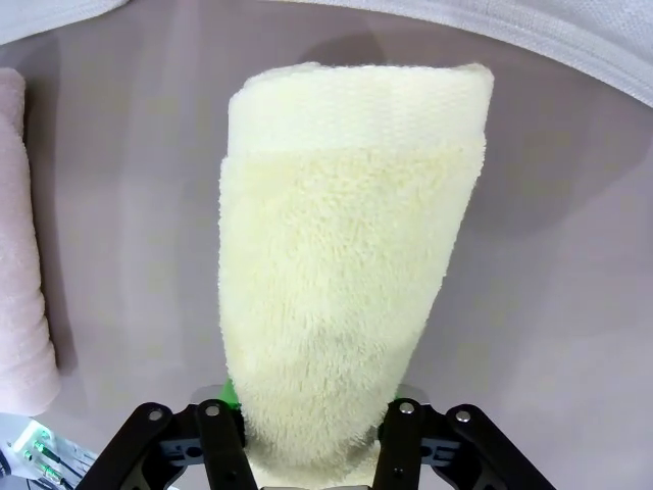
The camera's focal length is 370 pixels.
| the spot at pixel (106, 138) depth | 15.3cm |
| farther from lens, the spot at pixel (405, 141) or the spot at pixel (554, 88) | the spot at pixel (554, 88) |
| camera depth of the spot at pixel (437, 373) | 17.5cm |
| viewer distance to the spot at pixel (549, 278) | 15.1cm |
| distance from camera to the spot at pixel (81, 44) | 13.7cm |
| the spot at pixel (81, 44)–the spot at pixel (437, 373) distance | 24.9cm |
